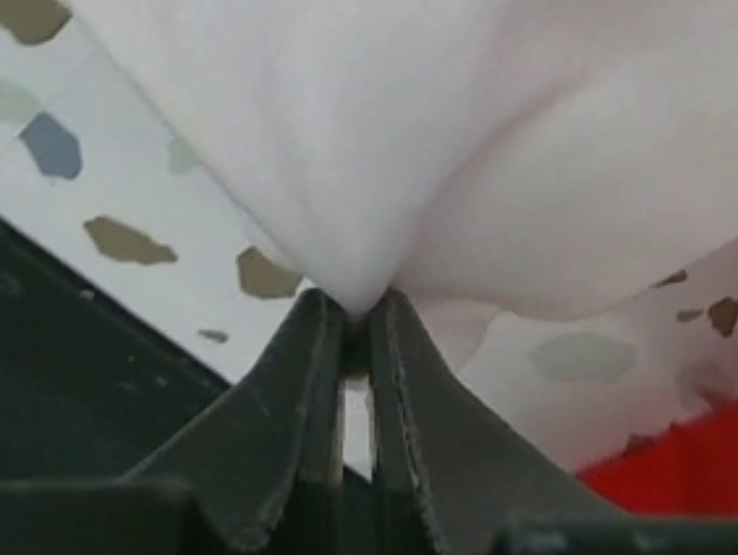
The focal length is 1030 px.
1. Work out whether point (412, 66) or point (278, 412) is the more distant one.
That's point (412, 66).
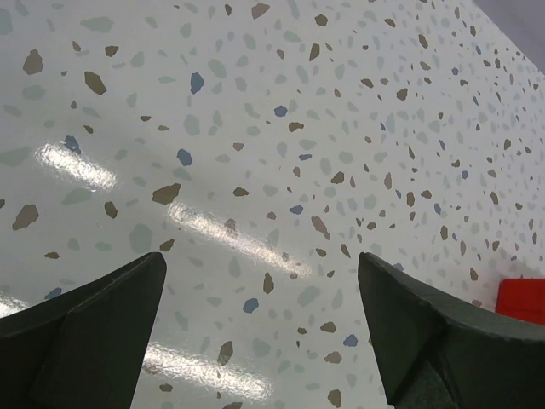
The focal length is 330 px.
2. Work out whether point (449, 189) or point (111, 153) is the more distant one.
That's point (449, 189).
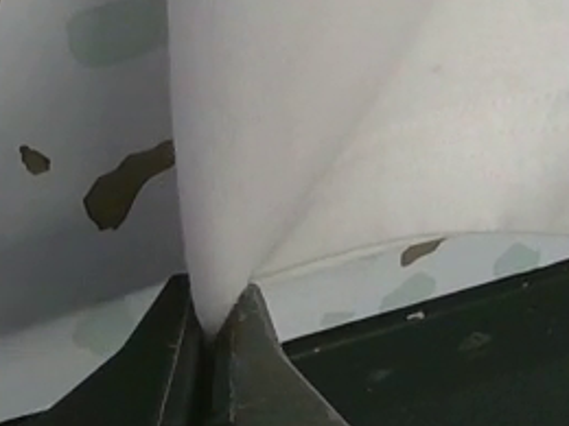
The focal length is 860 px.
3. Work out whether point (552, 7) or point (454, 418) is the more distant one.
That's point (454, 418).
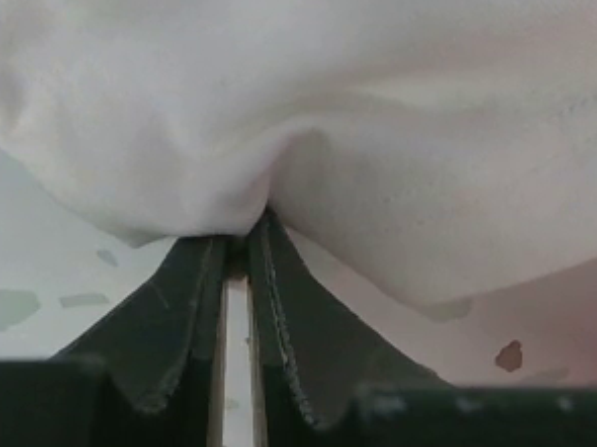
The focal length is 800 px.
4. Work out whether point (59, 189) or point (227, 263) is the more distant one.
That's point (59, 189).
